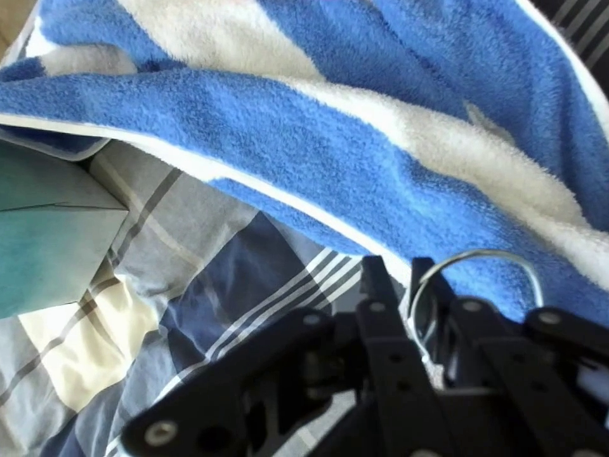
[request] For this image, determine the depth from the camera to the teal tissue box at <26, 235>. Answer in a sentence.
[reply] The estimated depth of the teal tissue box at <26, 235> from the camera is 35.9 cm.
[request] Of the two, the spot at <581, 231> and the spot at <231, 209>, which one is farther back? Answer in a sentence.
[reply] Between the spot at <581, 231> and the spot at <231, 209>, the one lying at greater depth is the spot at <231, 209>.
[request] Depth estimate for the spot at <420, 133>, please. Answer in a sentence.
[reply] The spot at <420, 133> appears at a camera distance of 26.1 cm.
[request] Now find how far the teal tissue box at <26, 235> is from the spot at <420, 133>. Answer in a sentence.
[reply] The real-world distance between the spot at <420, 133> and the teal tissue box at <26, 235> is approximately 30.0 cm.
